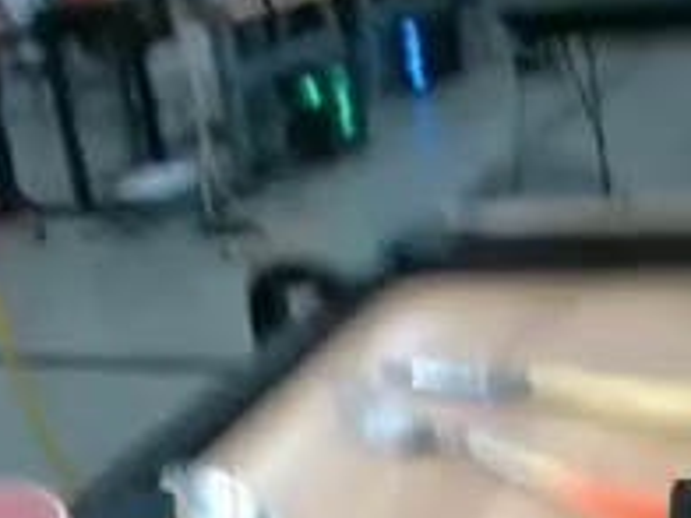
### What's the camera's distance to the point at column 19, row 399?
3.01 metres.

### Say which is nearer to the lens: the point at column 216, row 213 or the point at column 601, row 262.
The point at column 601, row 262.

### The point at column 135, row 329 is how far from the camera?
3.29 metres.

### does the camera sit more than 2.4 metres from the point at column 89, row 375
Yes.

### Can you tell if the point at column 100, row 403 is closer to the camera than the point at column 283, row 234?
Yes.

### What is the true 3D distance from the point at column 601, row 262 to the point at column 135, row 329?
2.65 metres.

